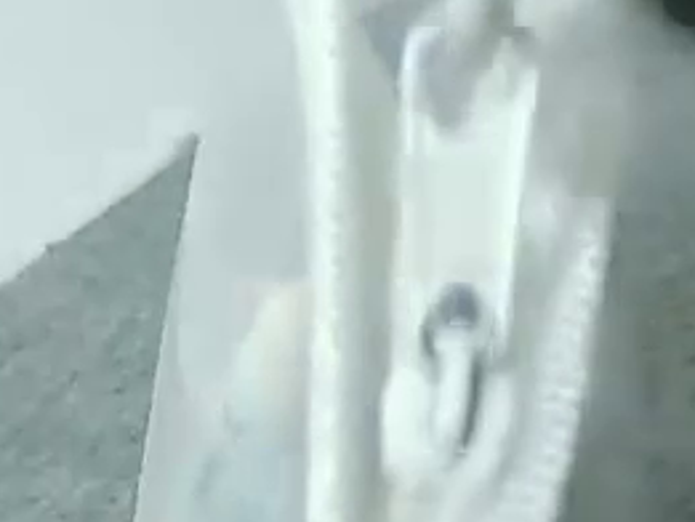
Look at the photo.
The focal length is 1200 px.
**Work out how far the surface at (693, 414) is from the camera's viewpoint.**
23.1 centimeters.

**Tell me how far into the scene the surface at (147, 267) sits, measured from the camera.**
35.1 centimeters.

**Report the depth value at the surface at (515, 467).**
10.7 centimeters.

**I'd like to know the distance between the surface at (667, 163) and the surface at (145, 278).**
15.0 centimeters.

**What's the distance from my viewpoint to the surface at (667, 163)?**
28.3 centimeters.

